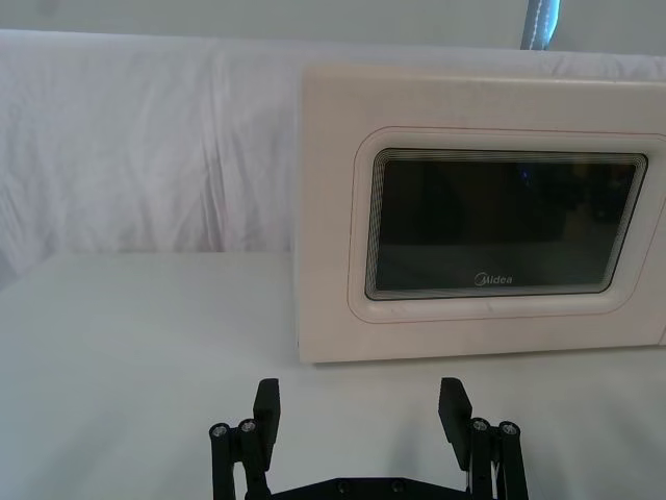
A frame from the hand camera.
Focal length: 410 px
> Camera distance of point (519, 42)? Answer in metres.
About 0.856 m.
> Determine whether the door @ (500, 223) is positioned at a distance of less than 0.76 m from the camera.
Yep.
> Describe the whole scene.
A pale Midea microwave with a dark glass window sits on a white surface, toward the right side of the view. A wrinkled white cloth hangs behind it. The two black fingers of a gripper reach in from the bottom edge, open and empty.
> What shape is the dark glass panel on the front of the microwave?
It is a wide rectangle with slightly rounded corners.
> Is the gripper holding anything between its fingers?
No, it is empty.
